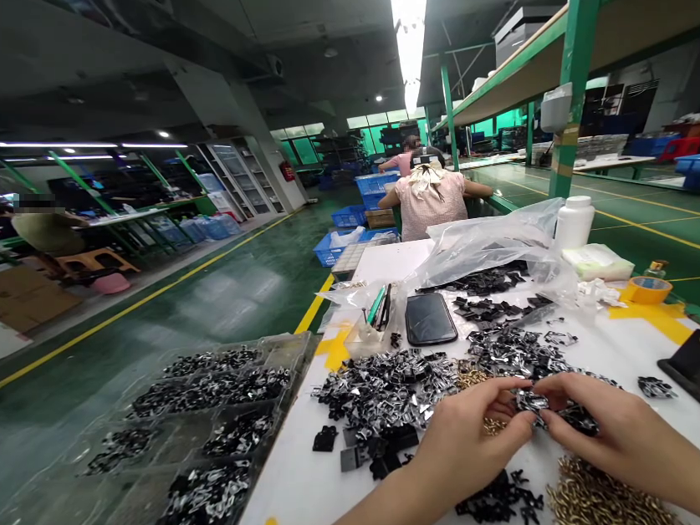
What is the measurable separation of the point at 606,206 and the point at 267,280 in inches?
102.90

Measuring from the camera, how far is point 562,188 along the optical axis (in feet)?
2.007

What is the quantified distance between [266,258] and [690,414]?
3.367 meters

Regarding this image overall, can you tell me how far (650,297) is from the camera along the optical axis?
342mm

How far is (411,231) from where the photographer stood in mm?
1332

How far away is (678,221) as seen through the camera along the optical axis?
58.3 cm

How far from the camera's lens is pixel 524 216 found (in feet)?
1.983

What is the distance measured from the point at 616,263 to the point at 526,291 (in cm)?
18.5

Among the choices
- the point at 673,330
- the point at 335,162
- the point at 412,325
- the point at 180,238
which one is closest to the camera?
the point at 673,330

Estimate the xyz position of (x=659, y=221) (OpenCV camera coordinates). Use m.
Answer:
(0.928, -0.173, 0.621)

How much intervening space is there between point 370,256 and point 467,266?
18.55 inches

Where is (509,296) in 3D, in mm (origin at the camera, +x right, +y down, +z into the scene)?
(316, 90, 470)

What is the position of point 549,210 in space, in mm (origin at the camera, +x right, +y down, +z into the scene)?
(503, -178, 589)

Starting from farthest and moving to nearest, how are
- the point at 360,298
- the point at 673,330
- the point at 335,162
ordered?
the point at 335,162 > the point at 360,298 > the point at 673,330

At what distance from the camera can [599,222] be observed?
0.705m

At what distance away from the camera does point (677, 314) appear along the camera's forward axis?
0.309 metres

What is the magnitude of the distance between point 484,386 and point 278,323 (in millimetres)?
1797

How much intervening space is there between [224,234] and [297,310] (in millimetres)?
3401

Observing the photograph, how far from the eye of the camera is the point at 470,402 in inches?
7.72

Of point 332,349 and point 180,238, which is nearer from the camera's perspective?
point 332,349

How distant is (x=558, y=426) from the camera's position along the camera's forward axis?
0.167 m

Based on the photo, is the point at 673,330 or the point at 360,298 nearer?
the point at 673,330
